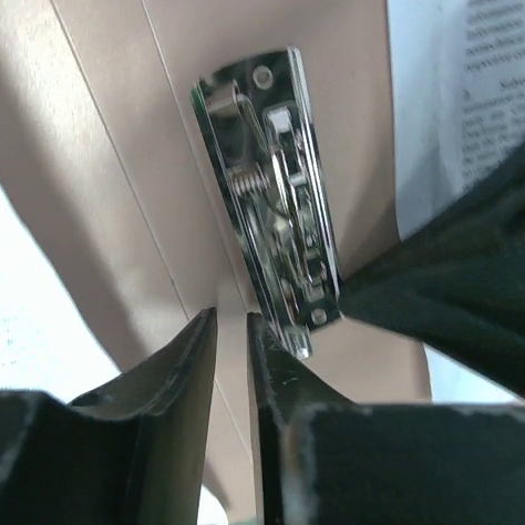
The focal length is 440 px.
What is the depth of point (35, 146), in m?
0.118
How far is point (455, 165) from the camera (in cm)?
14.4
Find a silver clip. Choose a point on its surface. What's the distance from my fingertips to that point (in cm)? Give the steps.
Where the fingertips would meet: pixel (230, 320), depth ~ 14.9 cm
Silver clip: pixel (253, 107), depth ~ 12.2 cm
Forward = object depth - fingertip depth = 12.2 - 14.9 = -2.7 cm
Right of the fingertips ~ 0.7 cm
Down from the fingertips ~ -6.3 cm
Distance = sqrt(forward**2 + right**2 + down**2) = sqrt((-2.7)**2 + 0.7**2 + (-6.3)**2) = 6.9 cm
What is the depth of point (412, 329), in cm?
14.0
